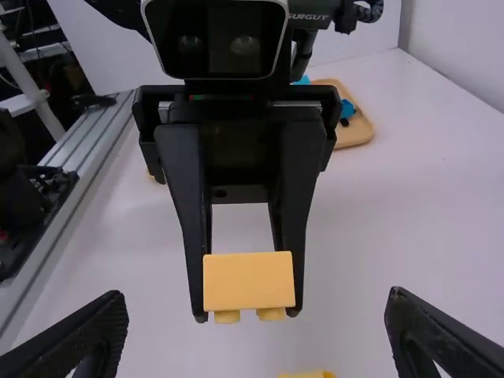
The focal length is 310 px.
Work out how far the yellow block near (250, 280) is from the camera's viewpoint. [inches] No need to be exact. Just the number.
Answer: 4
